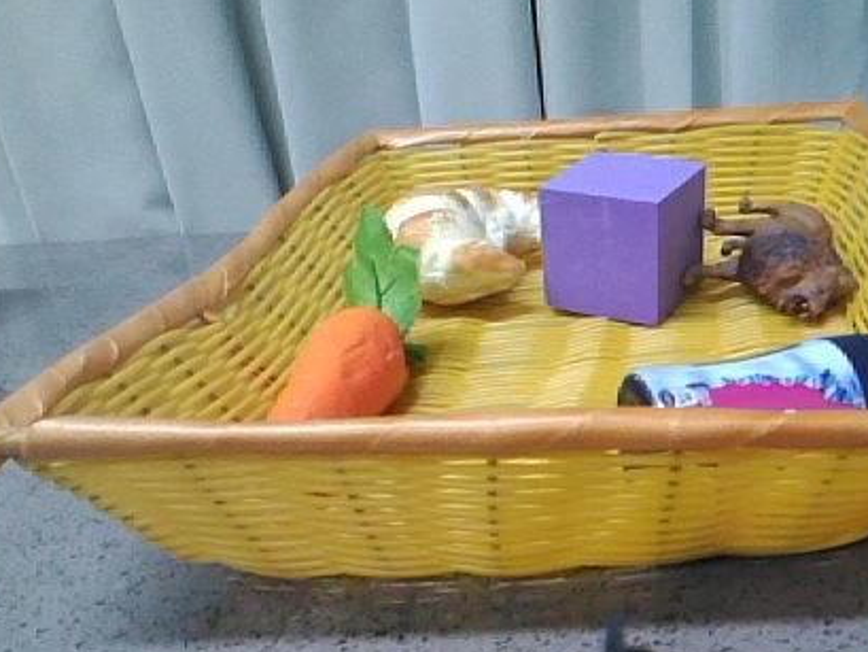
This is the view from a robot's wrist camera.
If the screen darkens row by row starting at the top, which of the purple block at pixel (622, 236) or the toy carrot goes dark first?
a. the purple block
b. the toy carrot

a

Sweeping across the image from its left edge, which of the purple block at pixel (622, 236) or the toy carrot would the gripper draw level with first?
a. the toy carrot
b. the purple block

a

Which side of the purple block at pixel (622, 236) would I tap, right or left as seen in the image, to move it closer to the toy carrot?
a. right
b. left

a

